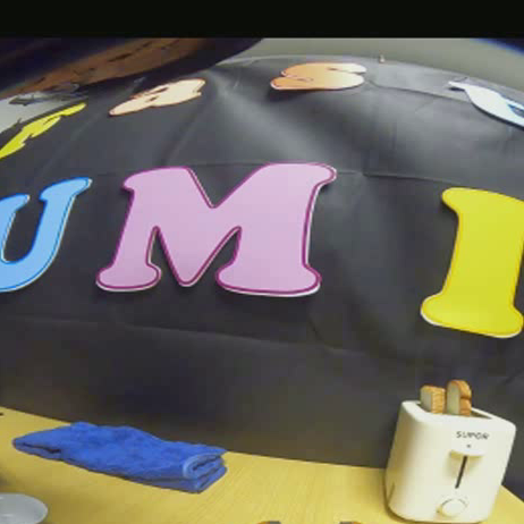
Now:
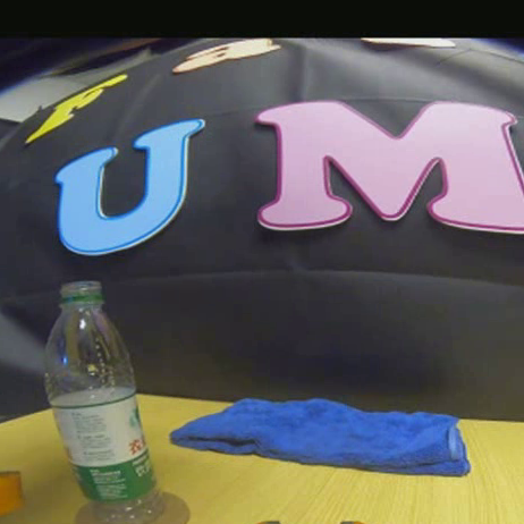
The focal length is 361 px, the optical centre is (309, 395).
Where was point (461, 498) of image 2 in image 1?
[175, 509]
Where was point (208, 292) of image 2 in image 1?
[60, 333]
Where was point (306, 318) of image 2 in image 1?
[122, 361]
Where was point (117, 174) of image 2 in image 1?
[21, 221]
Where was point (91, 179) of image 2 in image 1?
[4, 222]
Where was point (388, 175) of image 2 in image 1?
[194, 244]
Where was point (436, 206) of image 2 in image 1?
[222, 274]
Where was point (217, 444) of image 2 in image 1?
[39, 450]
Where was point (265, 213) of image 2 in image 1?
[102, 275]
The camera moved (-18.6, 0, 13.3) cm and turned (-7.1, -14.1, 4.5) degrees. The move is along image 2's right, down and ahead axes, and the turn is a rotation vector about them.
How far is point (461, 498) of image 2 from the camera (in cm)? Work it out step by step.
Match in image 1: (175, 509)
Lens distortion: too large to triangulate
Depth by eye ≈ 30.1 cm
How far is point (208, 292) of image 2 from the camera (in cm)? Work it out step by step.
Match in image 1: (60, 333)
Lens distortion: too large to triangulate
Depth by eye ≈ 51.6 cm
